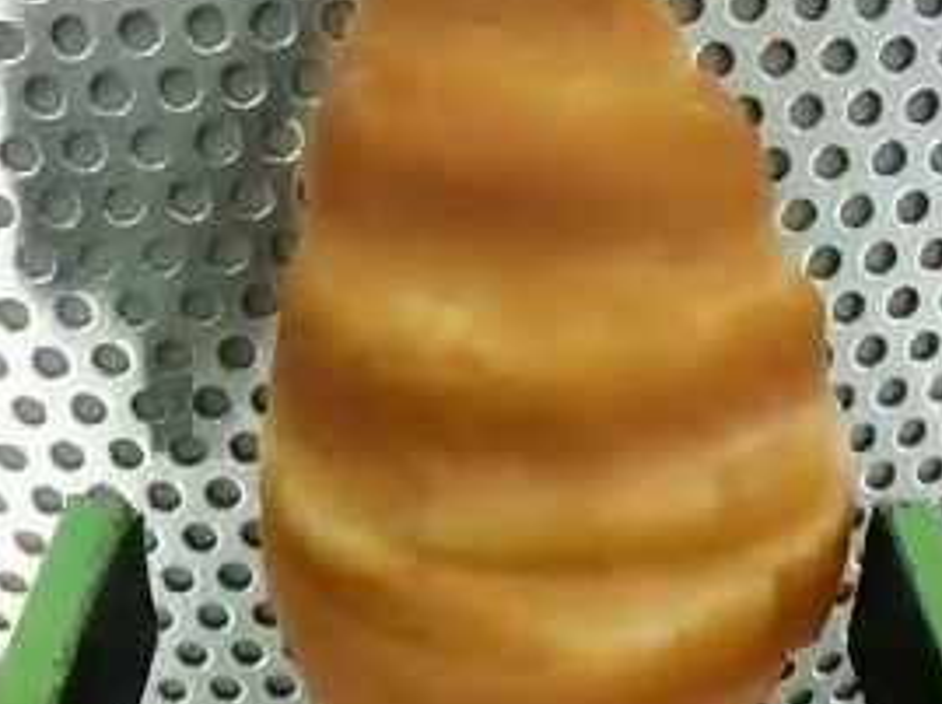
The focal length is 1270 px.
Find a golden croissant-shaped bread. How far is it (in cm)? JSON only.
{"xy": [558, 520], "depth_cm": 11.8}
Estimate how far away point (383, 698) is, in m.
0.126
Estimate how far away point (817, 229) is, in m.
0.162
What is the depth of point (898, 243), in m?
0.165
